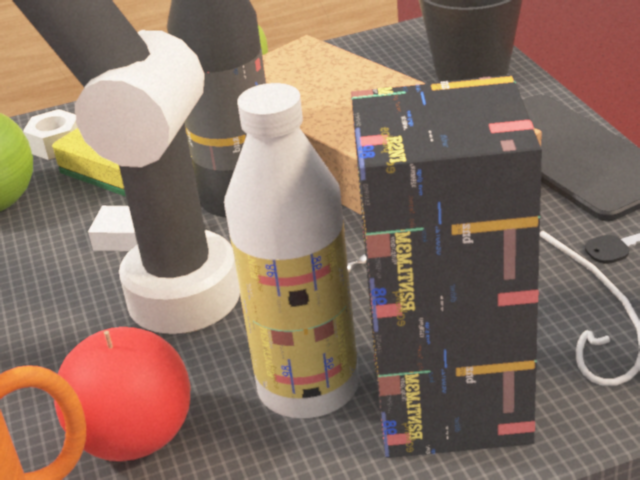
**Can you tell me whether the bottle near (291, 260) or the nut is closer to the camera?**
Should be the bottle.

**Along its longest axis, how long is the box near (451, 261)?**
It comes to about 0.194 m.

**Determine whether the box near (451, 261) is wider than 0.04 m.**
Yes.

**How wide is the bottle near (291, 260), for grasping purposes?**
0.057 m wide.

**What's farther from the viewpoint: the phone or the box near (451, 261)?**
Probably the phone.

